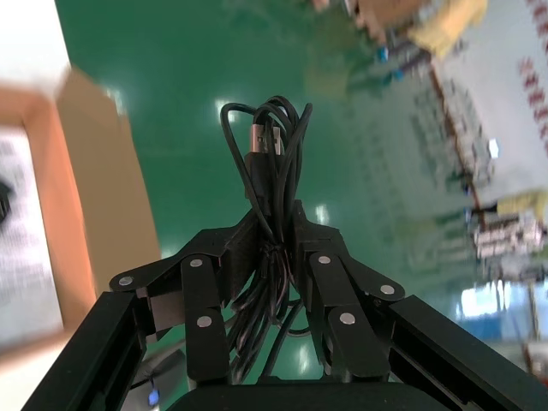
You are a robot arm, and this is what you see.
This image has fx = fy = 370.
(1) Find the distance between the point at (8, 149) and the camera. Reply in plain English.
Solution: From the lens, the point at (8, 149) is about 35.9 cm away.
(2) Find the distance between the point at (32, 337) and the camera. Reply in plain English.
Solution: From the lens, the point at (32, 337) is about 33.6 cm away.
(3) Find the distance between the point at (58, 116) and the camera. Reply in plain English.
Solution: From the lens, the point at (58, 116) is about 36.0 cm away.
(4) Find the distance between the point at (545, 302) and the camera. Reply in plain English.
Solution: From the lens, the point at (545, 302) is about 496.1 cm away.
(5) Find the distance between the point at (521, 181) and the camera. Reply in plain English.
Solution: From the lens, the point at (521, 181) is about 482.5 cm away.
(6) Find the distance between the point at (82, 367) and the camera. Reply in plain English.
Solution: From the lens, the point at (82, 367) is about 7.2 cm away.
